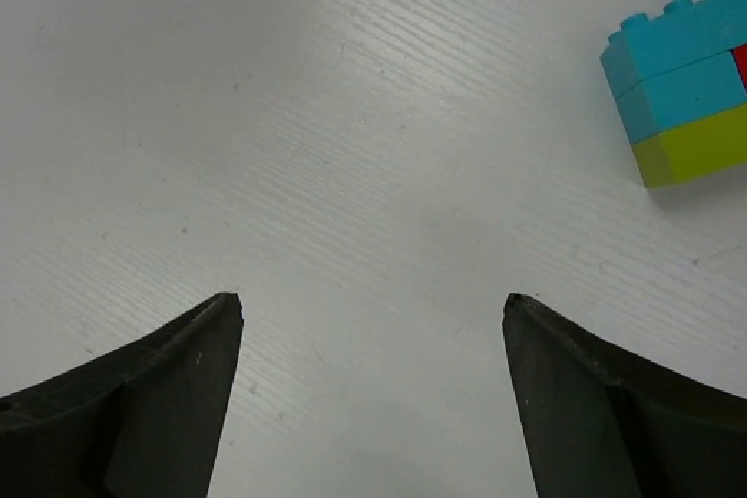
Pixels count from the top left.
The teal lego near (739, 15) — depth?
Answer:
19.1 cm.
Along the line the hand is pointing, how far ahead of the fingertips does the teal brick near (707, 86) lie?
Answer:
8.2 cm.
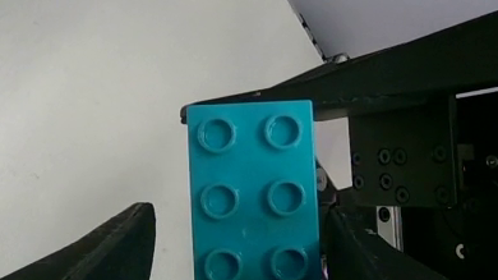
The teal lego near (253, 186) — depth?
Answer:
13.2 cm.
